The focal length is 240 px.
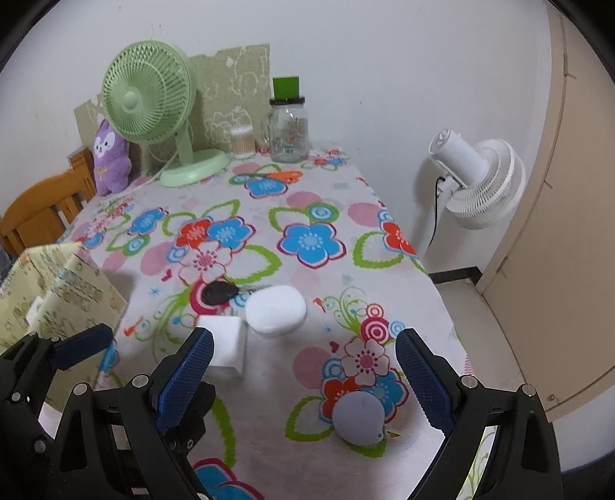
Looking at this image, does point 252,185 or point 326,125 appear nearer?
point 252,185

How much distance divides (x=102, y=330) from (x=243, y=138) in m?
0.484

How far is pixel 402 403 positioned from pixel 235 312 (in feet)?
0.557

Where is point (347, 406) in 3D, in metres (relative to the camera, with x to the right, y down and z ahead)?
(0.030, 0.114, 0.146)

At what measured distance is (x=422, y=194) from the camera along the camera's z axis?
0.745m

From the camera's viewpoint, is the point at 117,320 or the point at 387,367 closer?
the point at 387,367

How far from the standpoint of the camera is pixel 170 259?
0.892 ft

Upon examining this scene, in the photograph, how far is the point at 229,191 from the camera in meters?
0.400

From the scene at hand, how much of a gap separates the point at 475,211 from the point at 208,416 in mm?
643

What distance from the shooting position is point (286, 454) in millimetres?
123

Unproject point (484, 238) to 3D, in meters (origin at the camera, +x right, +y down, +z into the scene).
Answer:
(0.854, -0.071, 0.932)

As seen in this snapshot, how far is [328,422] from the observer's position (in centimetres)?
14.2

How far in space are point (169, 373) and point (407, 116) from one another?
28.83 inches

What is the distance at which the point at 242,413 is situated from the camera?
14.7 cm

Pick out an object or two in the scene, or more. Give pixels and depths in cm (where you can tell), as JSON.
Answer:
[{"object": "black car key", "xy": [220, 291], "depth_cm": 23.3}, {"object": "white fan", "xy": [481, 177], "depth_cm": 47.8}, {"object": "yellow patterned fabric box", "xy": [53, 286]}, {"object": "white oval case", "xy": [275, 309], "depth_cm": 20.0}, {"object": "white cube charger", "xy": [223, 346], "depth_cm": 16.7}]

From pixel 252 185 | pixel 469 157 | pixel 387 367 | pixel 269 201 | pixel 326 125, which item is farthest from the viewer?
pixel 326 125

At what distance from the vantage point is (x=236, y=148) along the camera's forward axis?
508 millimetres

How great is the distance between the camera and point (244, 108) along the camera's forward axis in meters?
0.511
